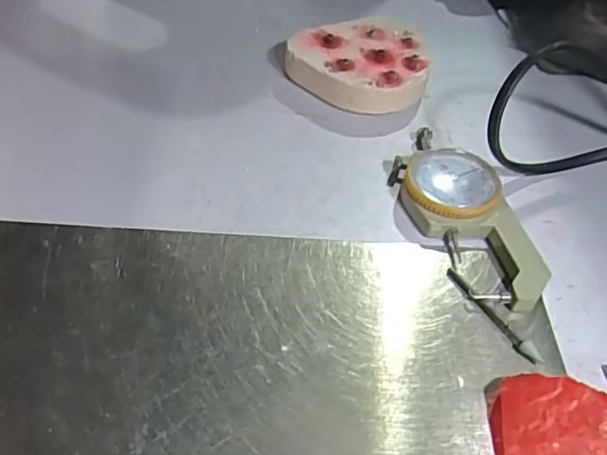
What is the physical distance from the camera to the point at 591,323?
209 millimetres

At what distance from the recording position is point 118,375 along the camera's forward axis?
0.18 m

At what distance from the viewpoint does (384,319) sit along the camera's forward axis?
0.23 m

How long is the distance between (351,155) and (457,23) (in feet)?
0.44

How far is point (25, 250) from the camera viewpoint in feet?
0.69

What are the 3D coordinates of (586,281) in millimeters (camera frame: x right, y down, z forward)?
(107, 20, 222)

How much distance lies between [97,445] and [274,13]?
0.826ft

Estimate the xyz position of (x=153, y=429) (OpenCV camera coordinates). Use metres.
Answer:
(-0.043, 0.058, 0.166)

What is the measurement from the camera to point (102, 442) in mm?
162

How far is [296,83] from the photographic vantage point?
28.5 cm

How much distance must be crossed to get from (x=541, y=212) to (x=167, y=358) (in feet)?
0.53

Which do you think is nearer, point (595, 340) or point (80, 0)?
point (595, 340)

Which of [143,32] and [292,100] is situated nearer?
[292,100]

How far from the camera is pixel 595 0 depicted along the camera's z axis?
1.236 feet

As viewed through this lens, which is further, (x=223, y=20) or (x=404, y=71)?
(x=223, y=20)

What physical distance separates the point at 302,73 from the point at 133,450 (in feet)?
0.61

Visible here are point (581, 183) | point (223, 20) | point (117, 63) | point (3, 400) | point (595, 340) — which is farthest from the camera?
point (223, 20)

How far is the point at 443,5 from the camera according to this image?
0.36 m

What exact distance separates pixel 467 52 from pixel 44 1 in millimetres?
232

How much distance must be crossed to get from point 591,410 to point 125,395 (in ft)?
0.45

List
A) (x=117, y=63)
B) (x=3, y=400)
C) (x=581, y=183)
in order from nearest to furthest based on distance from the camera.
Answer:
(x=3, y=400) < (x=581, y=183) < (x=117, y=63)

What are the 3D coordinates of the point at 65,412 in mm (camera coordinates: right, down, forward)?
(-70, 54, 169)

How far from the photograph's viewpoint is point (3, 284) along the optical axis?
0.20 metres
